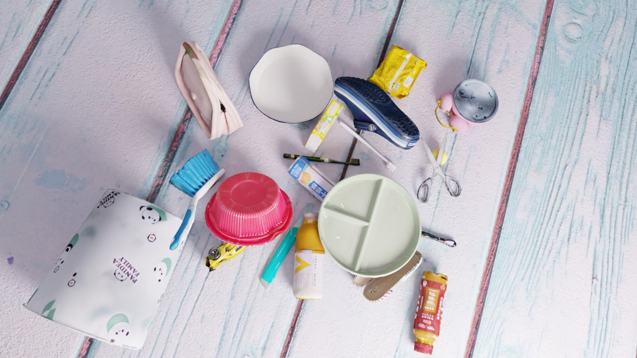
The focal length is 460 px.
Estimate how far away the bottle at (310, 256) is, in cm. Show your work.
Edge pixels: (311, 212), (307, 299)
Physical size parallel to the image plane ≈ 19.3 cm
Size in pixels = sqrt((311 - 307)^2 + (299 - 212)^2) = 87 px
Distance from the camera = focal length * physical size / size in pixels = 460 * 19.3 / 87 = 102.0 cm
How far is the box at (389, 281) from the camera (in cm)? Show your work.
Edge pixels: (354, 284), (422, 257)
Physical size parallel to the image plane ≈ 16.3 cm
Size in pixels = sqrt((422 - 354)^2 + (284 - 257)^2) = 73 px
Distance from the camera = focal length * physical size / size in pixels = 460 * 16.3 / 73 = 102.7 cm
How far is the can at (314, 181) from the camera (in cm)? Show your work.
Edge pixels: (293, 162), (328, 192)
Physical size parallel to the image plane ≈ 10.7 cm
Size in pixels = sqrt((328 - 293)^2 + (192 - 162)^2) = 46 px
Distance from the camera = focal length * physical size / size in pixels = 460 * 10.7 / 46 = 107.0 cm
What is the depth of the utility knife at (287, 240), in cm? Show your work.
Edge pixels: (309, 202), (263, 285)
Physical size parallel to the image plane ≈ 21.6 cm
Size in pixels = sqrt((309 - 263)^2 + (285 - 202)^2) = 95 px
Distance from the camera = focal length * physical size / size in pixels = 460 * 21.6 / 95 = 104.6 cm
